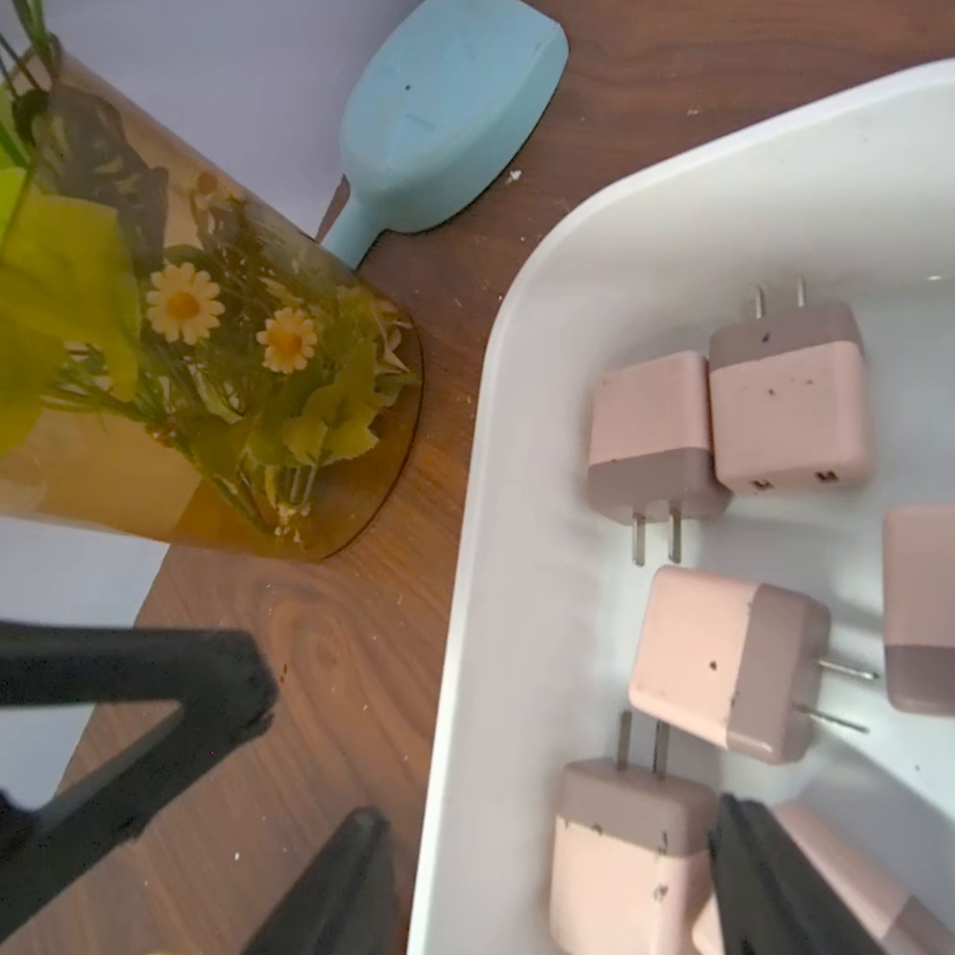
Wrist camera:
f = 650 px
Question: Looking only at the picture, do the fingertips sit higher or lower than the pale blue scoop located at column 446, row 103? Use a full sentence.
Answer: The fingertips are lower in the picture.

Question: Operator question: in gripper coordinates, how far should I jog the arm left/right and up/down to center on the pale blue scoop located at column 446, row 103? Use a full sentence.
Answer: To center the pale blue scoop located at column 446, row 103 on the tool axis, the gripper moves 4.7 cm left and 9.9 cm up.

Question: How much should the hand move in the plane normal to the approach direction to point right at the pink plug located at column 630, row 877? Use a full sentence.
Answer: In the end effector's frame, pointing the fingers straight at the pink plug located at column 630, row 877 calls for a shift of 2.5 cm right and 7.4 cm down.

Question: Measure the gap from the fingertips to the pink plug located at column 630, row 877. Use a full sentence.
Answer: From the fingertips, the distance to the pink plug located at column 630, row 877 comes to 9.0 cm.

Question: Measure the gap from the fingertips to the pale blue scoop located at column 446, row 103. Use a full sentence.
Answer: From the fingertips, the distance to the pale blue scoop located at column 446, row 103 comes to 34.0 cm.

